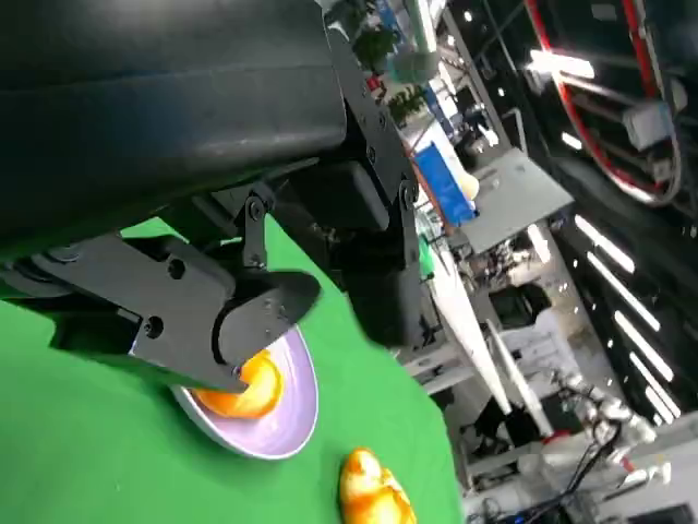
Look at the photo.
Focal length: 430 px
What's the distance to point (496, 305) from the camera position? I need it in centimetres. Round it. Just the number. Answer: 313
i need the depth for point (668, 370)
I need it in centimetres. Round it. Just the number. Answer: 421
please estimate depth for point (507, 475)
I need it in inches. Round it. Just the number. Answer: 103
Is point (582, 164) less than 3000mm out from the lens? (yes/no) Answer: No.
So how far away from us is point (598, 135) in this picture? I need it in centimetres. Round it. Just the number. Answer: 415
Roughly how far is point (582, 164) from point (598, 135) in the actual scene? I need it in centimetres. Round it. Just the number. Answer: 40
